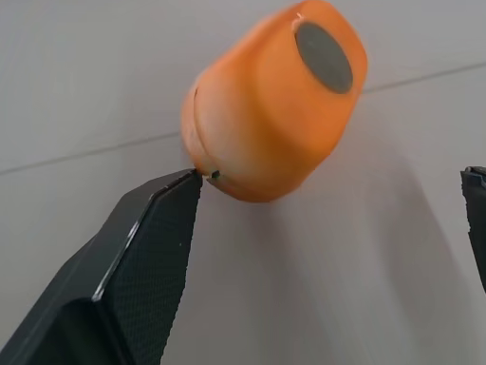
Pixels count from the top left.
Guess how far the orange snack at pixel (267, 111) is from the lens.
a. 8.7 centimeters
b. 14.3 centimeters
a
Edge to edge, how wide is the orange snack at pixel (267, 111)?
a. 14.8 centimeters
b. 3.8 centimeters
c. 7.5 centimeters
b
